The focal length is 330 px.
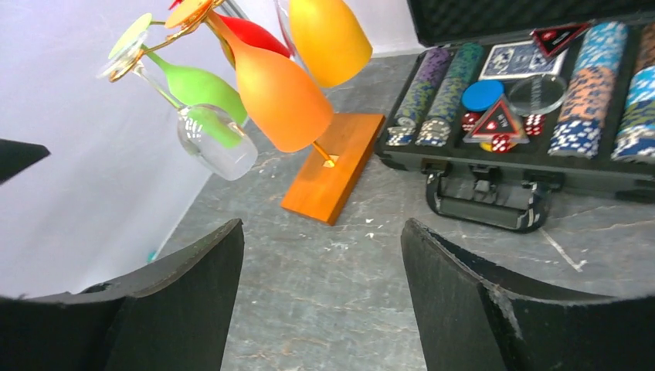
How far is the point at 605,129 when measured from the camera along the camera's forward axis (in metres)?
0.33

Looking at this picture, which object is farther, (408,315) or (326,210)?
(326,210)

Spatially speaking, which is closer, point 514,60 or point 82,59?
point 514,60

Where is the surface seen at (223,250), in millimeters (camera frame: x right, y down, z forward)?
(-36, 22, 118)

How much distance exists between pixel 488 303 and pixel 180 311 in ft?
0.24

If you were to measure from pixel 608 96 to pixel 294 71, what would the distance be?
32.1 cm

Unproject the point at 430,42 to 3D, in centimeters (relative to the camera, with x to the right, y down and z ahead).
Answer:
(17.0, -23.4, 53.9)

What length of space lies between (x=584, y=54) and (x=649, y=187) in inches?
6.66

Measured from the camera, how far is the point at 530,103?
384 millimetres

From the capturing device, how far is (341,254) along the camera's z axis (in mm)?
492

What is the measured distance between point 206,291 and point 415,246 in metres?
0.07

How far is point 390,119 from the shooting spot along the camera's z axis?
51.1 centimetres

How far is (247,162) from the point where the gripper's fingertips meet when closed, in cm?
29.4

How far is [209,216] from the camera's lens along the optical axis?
741 mm

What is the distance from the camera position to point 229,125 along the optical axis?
401 millimetres

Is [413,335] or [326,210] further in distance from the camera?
[326,210]

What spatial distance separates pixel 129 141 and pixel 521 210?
79.4 cm

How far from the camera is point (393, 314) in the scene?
402 millimetres

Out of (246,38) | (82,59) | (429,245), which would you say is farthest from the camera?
(82,59)

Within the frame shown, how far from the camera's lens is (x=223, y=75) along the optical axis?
2.933ft

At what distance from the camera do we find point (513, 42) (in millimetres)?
448

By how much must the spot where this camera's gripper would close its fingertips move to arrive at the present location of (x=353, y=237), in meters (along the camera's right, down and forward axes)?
(0.042, 0.059, 0.345)

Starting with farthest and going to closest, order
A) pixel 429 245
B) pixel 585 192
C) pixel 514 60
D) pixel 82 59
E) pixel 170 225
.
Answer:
1. pixel 170 225
2. pixel 82 59
3. pixel 514 60
4. pixel 585 192
5. pixel 429 245

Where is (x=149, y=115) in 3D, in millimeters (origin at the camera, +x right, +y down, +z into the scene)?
(-419, -169, 788)

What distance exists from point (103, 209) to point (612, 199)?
907 mm

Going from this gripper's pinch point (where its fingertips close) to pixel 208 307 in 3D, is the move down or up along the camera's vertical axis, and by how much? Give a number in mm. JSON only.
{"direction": "down", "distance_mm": 21}

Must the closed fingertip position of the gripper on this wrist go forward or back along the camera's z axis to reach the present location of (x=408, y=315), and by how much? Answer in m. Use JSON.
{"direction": "forward", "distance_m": 0.242}
